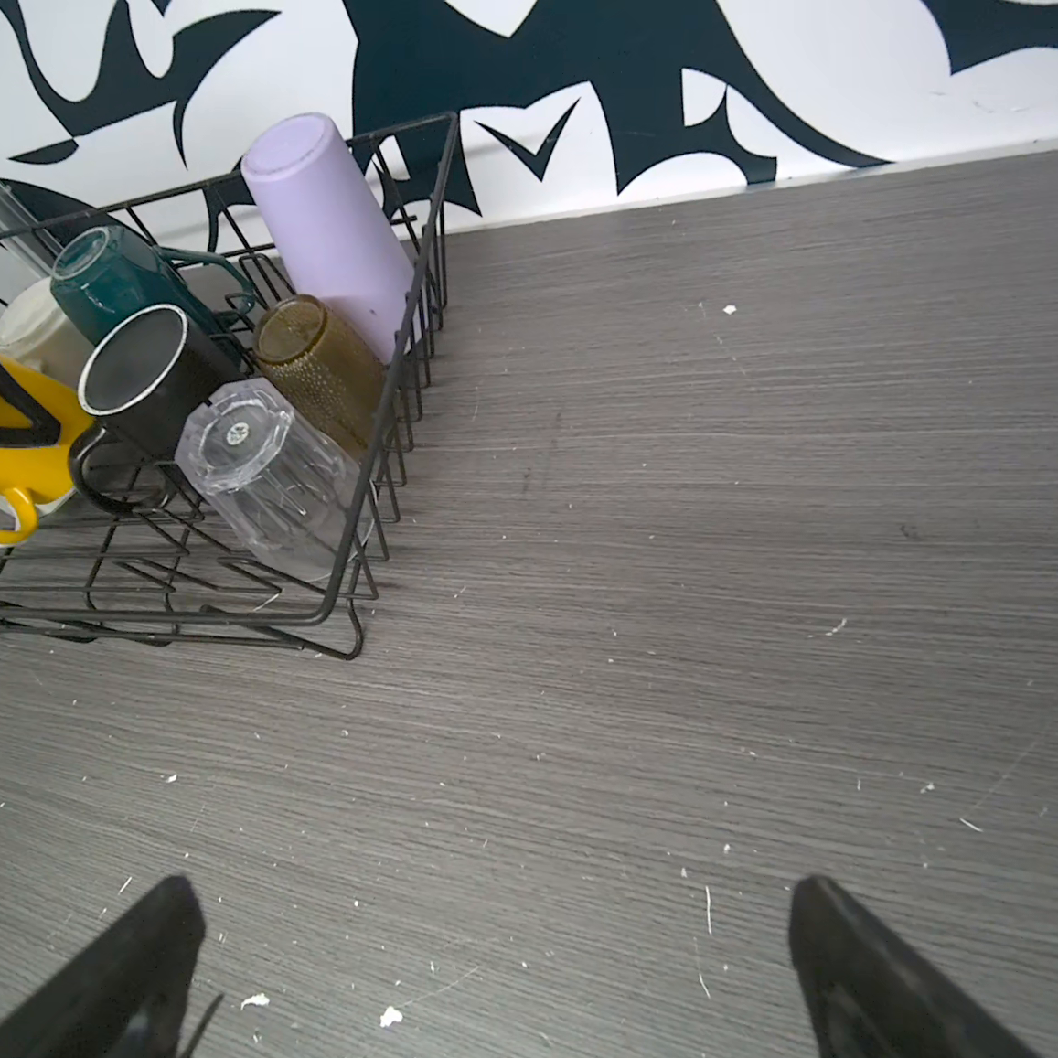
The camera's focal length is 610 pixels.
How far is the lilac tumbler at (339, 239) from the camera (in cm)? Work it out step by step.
Actual span: about 6.8 cm
Edge pixels: (286, 269), (383, 215)
Apparent span = sqrt((383 - 286)^2 + (269 - 215)^2) = 111 px
Distance = focal length * actual span / apparent span = 610 * 6.8 / 111 = 37.4 cm
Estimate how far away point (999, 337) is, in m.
0.336
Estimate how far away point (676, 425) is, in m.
0.377
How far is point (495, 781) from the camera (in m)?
0.317
